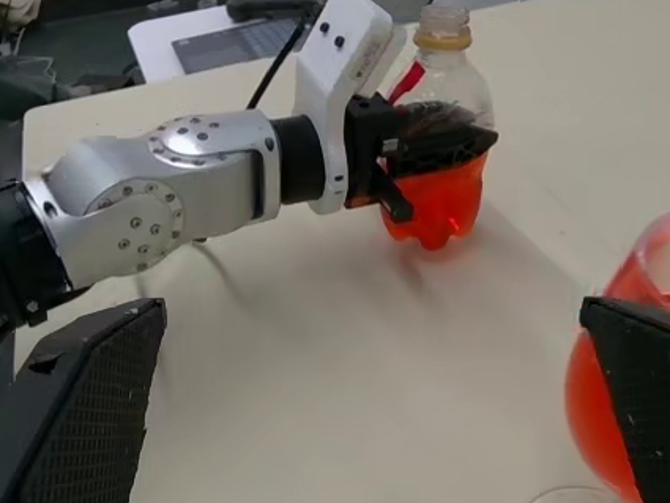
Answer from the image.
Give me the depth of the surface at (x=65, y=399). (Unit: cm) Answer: 6.7
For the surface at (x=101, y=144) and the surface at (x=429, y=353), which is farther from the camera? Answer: surface at (x=429, y=353)
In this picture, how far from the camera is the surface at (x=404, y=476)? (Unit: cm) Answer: 31.6
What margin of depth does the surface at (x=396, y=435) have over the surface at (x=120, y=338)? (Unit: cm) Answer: 24.9
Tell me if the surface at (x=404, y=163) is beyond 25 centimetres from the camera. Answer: Yes.
